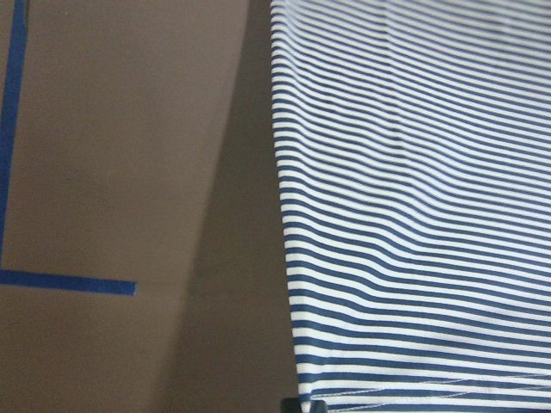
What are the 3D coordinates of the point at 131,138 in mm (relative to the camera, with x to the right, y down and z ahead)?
(-111, -54, 306)

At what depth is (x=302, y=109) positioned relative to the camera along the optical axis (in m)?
0.298

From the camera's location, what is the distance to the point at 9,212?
0.282m

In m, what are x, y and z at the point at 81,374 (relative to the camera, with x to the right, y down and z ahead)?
(-0.136, 0.116, 0.280)

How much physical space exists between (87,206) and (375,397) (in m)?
0.232

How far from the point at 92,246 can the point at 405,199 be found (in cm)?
22.9

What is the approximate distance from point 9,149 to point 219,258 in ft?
0.557

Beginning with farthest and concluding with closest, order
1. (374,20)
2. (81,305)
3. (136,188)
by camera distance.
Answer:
(374,20) → (136,188) → (81,305)

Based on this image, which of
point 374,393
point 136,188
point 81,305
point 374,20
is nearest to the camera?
point 374,393

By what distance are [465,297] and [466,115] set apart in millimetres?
158

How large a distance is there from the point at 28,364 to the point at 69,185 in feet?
0.417

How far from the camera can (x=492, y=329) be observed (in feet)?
0.880

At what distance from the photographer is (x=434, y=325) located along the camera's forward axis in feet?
0.854

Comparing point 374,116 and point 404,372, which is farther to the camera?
point 374,116

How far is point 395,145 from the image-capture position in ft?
0.998

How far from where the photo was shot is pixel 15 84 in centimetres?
29.1

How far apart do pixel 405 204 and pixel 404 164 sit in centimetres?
3.2

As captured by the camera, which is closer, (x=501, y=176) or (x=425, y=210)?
(x=425, y=210)

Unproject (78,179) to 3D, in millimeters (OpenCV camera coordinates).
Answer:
(-145, -22, 294)

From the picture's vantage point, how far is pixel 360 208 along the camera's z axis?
0.278 meters

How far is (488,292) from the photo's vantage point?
0.917ft

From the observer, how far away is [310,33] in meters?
0.337
